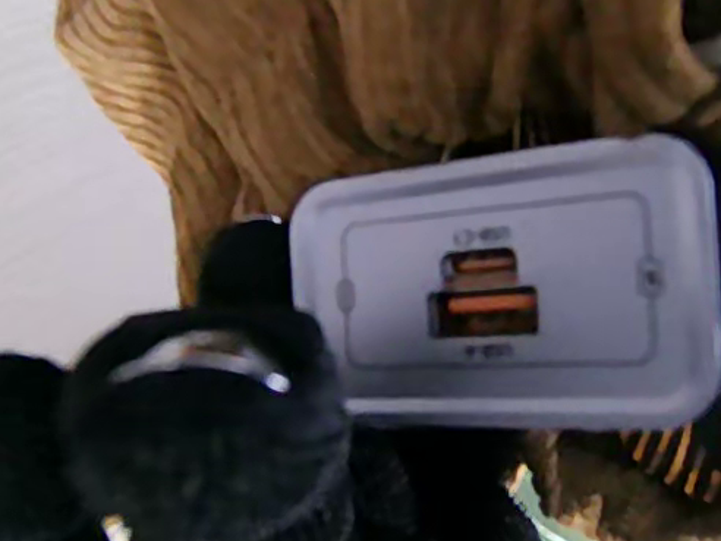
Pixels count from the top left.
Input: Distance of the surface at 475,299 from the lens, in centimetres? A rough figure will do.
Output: That's 8 cm.
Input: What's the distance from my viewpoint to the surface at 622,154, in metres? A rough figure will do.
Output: 0.07 m from the camera.
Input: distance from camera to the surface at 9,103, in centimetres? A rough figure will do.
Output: Depth: 28 cm.
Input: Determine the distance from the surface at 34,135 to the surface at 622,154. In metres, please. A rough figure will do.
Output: Approximately 0.27 m.
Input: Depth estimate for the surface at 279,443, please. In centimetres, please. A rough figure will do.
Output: Estimated at 6 cm.
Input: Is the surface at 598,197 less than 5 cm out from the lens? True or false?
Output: false
